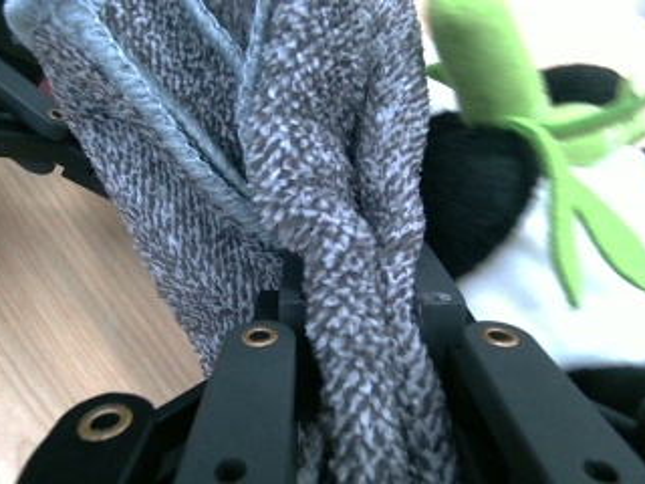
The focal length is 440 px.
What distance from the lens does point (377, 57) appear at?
9.0 centimetres

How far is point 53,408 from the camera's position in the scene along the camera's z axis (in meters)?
0.174

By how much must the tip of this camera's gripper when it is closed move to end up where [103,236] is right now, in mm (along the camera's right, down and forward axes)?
(-115, -9, 100)

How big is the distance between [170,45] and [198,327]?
6.7cm

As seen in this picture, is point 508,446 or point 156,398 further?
point 156,398

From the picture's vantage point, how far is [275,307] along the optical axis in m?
0.086

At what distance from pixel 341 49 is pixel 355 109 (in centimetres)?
1.2

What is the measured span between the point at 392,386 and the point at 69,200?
0.212 metres

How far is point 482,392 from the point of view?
0.205ft

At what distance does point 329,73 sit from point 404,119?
0.018 metres

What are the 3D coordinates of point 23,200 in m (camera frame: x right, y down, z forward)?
(-0.152, -0.021, 0.220)

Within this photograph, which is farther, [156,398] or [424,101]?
[156,398]

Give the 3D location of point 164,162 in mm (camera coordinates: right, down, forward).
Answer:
(-36, -18, 98)

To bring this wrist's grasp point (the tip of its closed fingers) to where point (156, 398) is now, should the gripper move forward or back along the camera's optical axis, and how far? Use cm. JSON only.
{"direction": "forward", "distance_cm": 6.6}

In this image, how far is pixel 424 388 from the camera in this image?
71mm

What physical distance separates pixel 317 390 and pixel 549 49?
12.76 inches

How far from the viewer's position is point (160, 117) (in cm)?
9.2

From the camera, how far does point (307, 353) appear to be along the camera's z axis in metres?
0.077

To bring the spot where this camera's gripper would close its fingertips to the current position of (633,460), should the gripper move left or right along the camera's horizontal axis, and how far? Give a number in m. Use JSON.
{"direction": "right", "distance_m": 0.026}

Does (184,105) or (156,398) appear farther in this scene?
(156,398)

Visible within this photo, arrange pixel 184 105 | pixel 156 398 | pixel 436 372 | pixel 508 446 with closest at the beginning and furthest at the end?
pixel 508 446, pixel 436 372, pixel 184 105, pixel 156 398

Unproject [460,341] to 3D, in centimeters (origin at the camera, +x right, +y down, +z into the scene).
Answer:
(2.3, 1.7, 7.3)

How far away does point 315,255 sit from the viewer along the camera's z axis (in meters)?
0.079

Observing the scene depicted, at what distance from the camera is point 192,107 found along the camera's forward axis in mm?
96

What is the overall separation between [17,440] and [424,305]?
178 millimetres

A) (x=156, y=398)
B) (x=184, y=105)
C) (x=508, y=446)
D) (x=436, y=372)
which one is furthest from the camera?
(x=156, y=398)

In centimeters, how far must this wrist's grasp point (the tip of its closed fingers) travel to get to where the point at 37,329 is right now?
15.6
